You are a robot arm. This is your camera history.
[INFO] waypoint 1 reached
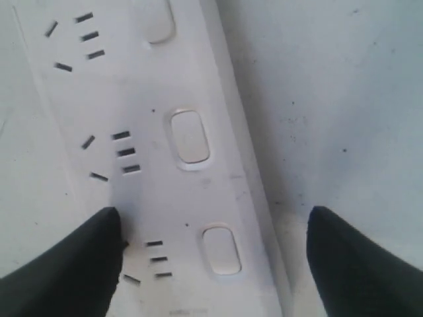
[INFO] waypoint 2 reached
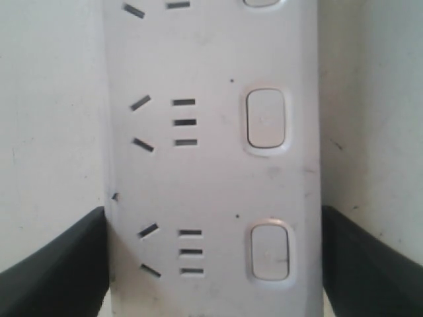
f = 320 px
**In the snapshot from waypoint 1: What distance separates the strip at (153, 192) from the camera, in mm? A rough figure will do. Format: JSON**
{"value_mm": 117}

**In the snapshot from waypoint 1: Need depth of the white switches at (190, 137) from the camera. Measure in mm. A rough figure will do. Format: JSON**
{"value_mm": 111}

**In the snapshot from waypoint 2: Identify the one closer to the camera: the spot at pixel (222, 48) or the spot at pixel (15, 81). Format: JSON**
{"value": "spot at pixel (222, 48)"}

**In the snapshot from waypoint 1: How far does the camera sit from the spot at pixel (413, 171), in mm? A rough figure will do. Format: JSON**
{"value_mm": 117}

